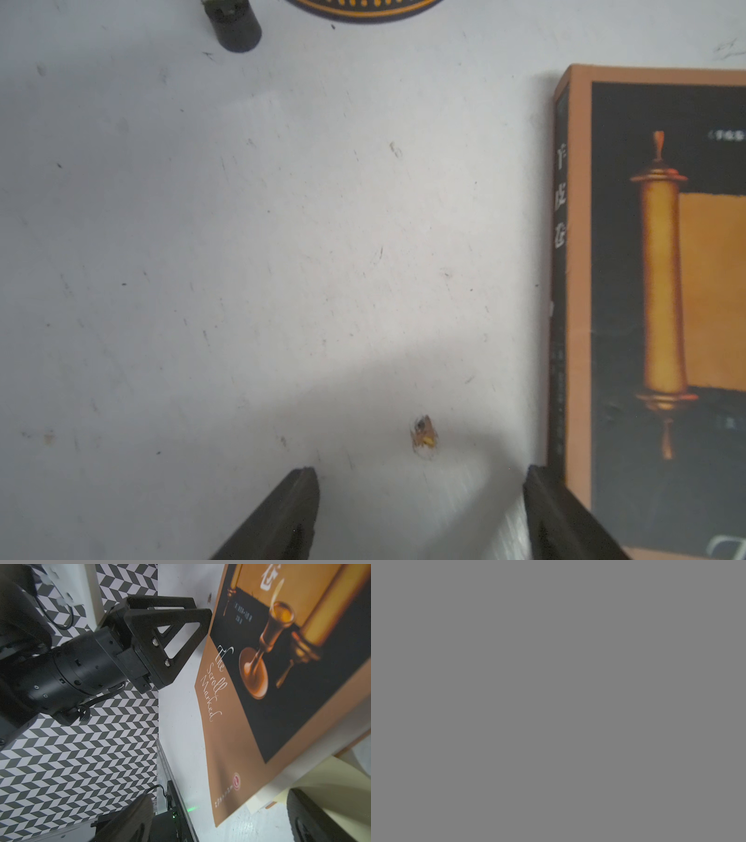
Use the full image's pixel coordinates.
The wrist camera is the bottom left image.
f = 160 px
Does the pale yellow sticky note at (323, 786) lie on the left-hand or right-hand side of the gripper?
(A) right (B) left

A

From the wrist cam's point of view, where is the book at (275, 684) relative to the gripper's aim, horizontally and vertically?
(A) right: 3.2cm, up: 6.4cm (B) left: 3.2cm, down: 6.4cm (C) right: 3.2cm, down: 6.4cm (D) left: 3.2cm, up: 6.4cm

A

